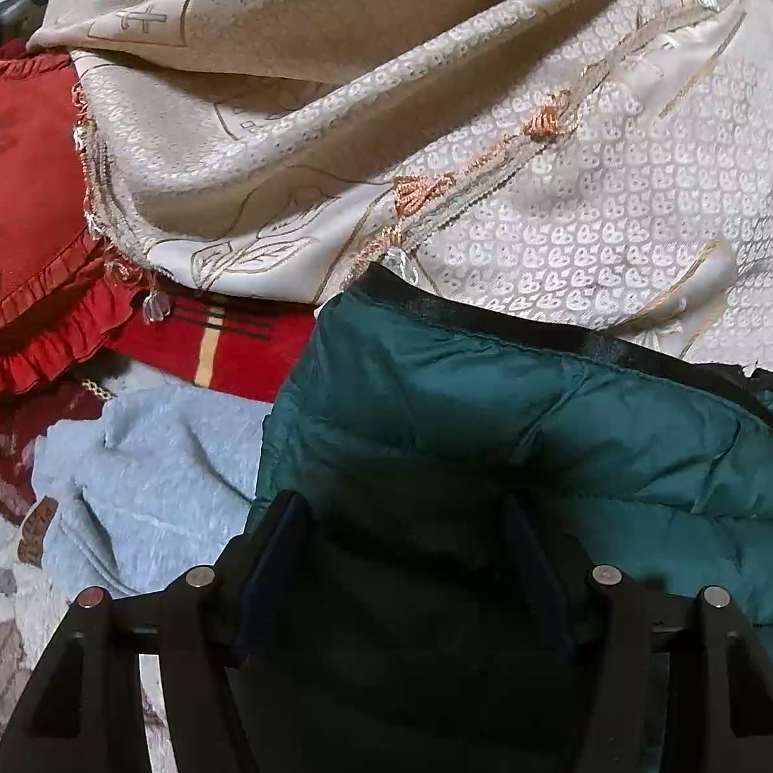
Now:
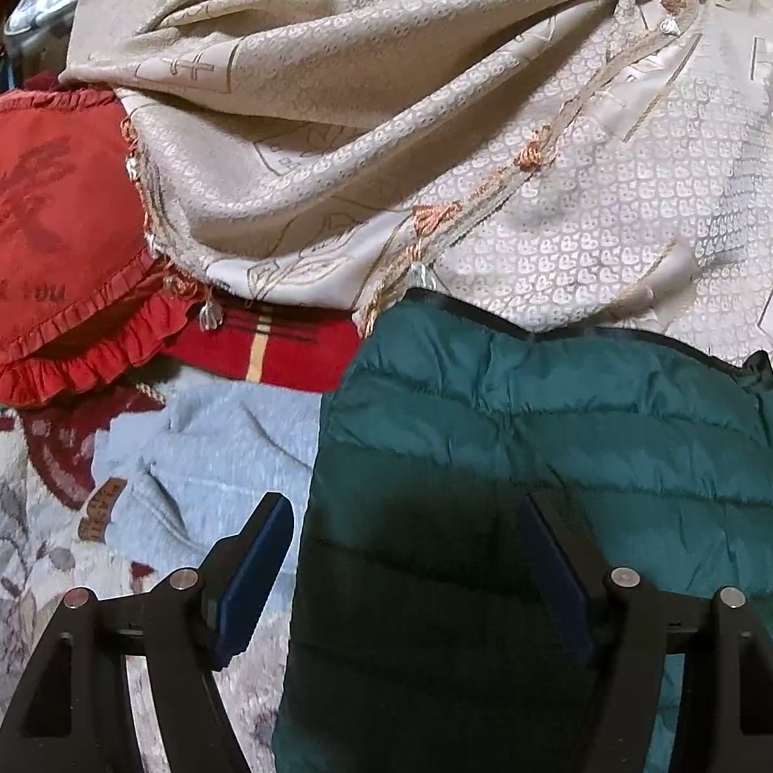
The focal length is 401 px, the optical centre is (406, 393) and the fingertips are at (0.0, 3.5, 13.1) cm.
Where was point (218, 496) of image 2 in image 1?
[151, 532]
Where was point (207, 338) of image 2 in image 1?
[154, 331]
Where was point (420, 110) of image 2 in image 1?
[408, 61]
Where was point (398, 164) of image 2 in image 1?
[379, 126]
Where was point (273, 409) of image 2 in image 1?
[218, 424]
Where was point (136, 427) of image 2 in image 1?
[73, 437]
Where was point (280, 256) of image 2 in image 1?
[236, 236]
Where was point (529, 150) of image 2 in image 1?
[544, 117]
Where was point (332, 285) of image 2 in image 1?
[289, 274]
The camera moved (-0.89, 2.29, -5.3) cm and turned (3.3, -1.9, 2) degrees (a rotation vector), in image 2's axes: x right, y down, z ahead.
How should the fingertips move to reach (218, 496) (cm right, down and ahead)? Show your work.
Match in image 1: (151, 532)
Lens distortion: too large to triangulate
Estimated depth ≈ 21.7 cm
Right of the camera ≈ -11.3 cm
Down from the camera ≈ 6.2 cm
Offset = (right, down, depth) - fingertips = (-11.3, 6.2, 21.7) - (0.0, 3.5, 13.1) = (-11.3, 2.7, 8.6) cm
Between the fingers? no
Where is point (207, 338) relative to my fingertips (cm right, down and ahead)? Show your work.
Match in image 1: (154, 331)
Lens distortion: too large to triangulate
Estimated depth ≈ 31.4 cm
Right of the camera ≈ -17.2 cm
Down from the camera ≈ -4.7 cm
Offset = (right, down, depth) - fingertips = (-17.2, -4.7, 31.4) - (0.0, 3.5, 13.1) = (-17.2, -8.2, 18.3) cm
Between the fingers? no
